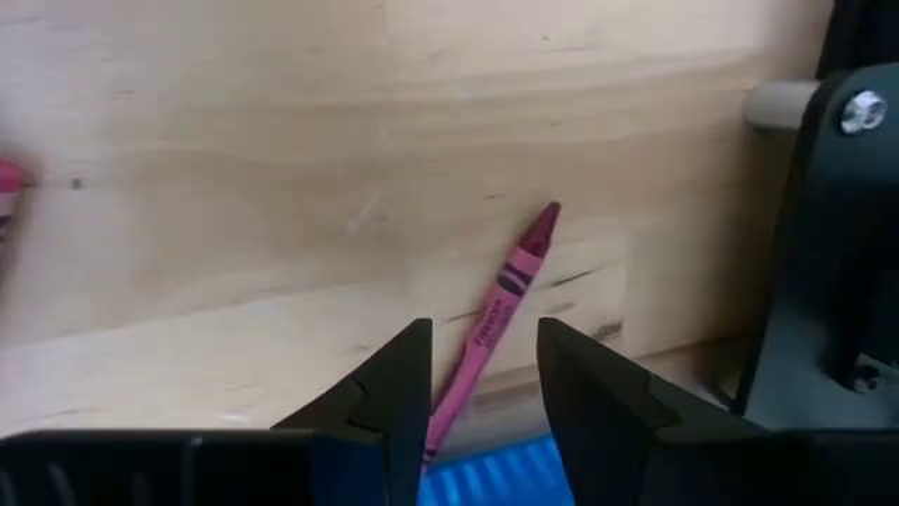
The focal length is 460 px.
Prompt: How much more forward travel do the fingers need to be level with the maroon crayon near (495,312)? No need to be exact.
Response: roughly 2 centimeters

